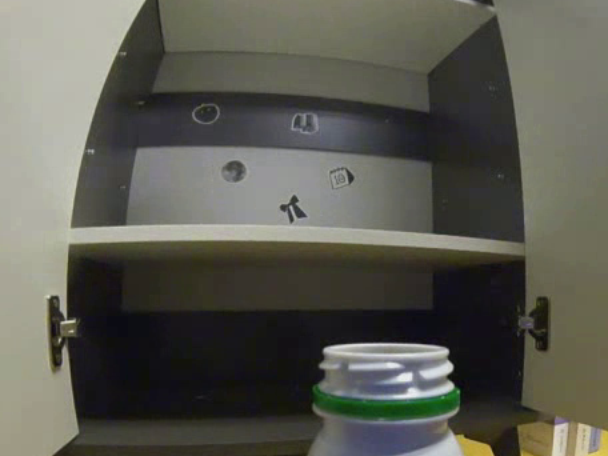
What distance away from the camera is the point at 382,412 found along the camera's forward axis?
89 mm

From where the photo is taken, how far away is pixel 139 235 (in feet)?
1.024

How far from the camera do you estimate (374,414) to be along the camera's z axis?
3.53 inches

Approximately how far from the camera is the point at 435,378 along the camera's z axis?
93 millimetres

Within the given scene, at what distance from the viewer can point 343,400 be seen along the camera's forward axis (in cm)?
9.4

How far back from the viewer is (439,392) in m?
0.092
